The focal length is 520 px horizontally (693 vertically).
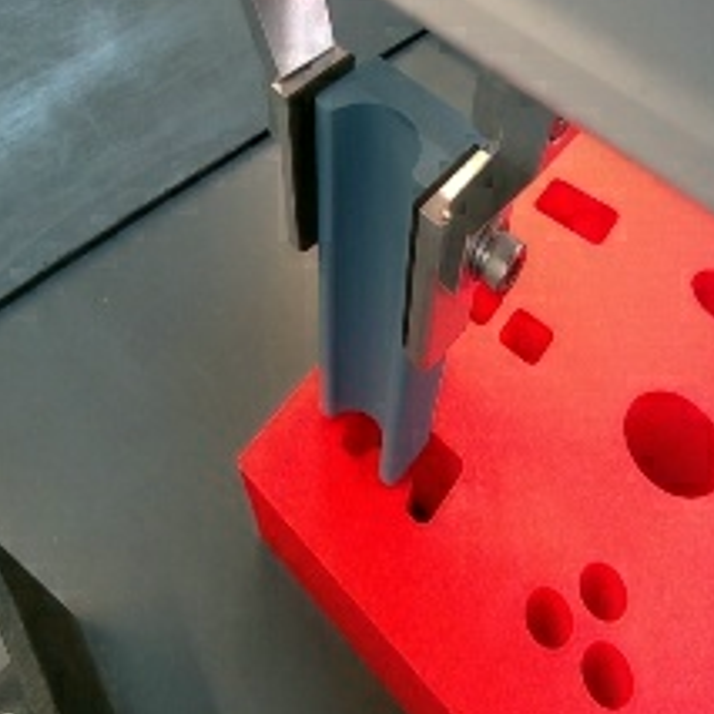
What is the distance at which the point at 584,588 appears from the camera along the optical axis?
17.9 centimetres

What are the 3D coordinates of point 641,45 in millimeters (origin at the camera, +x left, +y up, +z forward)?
(-33, 27, 62)

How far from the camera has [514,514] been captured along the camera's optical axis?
0.184 meters

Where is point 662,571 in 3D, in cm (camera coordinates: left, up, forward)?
(-10.1, -5.4, 17.2)

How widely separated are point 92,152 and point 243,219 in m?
0.100

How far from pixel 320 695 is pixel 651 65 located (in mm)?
197

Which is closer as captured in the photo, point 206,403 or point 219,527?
point 219,527

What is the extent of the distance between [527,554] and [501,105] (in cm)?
11.7

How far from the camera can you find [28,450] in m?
0.263

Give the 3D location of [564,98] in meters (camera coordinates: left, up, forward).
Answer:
(-0.028, 0.026, 0.070)

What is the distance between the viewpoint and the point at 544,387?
0.210 meters

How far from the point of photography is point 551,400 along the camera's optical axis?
20.6 centimetres

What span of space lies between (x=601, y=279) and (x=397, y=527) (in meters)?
0.130

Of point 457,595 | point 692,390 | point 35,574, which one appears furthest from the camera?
point 35,574

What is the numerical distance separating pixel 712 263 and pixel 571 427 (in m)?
0.102

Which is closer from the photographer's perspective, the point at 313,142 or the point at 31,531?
the point at 313,142

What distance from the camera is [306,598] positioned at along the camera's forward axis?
223mm

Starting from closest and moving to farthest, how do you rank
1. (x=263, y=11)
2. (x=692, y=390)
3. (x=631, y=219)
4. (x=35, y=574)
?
(x=263, y=11)
(x=692, y=390)
(x=35, y=574)
(x=631, y=219)

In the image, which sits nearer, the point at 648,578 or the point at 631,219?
the point at 648,578

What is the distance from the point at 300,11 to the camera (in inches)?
5.21

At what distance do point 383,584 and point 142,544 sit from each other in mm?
125

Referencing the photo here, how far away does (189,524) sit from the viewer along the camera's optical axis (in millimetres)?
241

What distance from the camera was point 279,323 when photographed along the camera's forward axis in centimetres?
29.7
